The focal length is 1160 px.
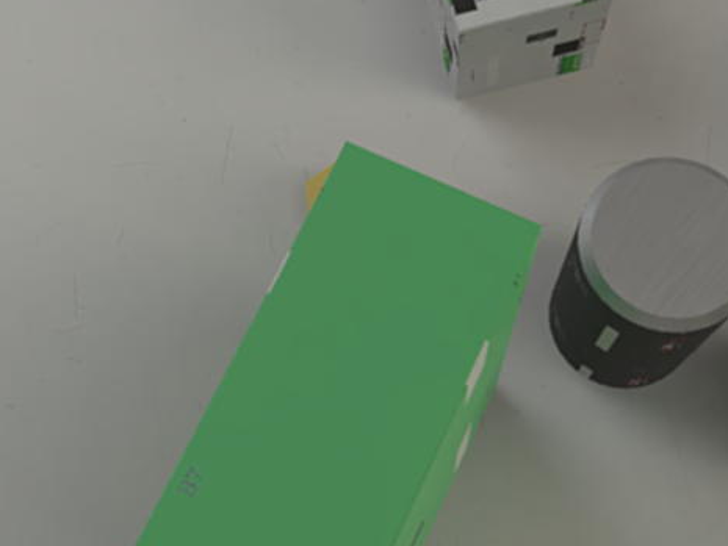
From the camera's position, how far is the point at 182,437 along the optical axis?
0.53m

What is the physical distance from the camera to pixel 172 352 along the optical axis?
0.54 meters

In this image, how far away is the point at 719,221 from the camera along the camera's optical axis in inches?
16.23

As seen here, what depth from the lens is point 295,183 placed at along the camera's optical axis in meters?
0.56

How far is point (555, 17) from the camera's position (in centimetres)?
50.2

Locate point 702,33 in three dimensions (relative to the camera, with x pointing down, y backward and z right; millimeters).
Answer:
(-118, -565, 166)

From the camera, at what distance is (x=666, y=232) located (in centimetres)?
41.2

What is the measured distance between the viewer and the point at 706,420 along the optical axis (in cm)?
51.4

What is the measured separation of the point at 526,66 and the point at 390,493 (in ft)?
1.01

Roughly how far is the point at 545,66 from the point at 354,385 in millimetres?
300

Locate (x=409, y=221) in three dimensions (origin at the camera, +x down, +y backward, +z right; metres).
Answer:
(-0.014, -0.302, 0.012)

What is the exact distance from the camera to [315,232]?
0.30 m

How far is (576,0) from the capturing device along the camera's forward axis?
0.49 meters

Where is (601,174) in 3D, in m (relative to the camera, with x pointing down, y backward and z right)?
(-0.047, -0.548, 0.113)
